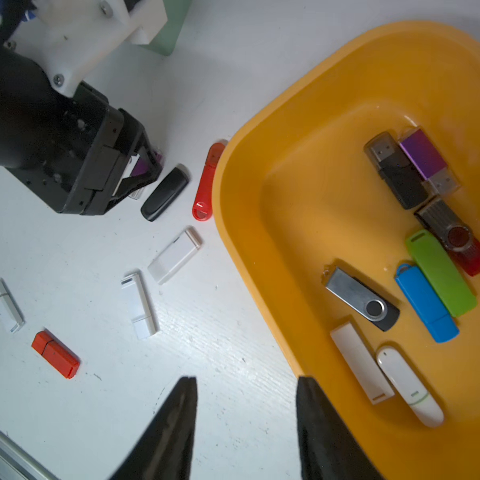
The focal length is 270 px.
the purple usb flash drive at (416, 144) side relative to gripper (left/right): Right
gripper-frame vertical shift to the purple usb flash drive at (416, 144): 2.3 inches up
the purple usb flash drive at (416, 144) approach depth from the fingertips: 5.2 inches
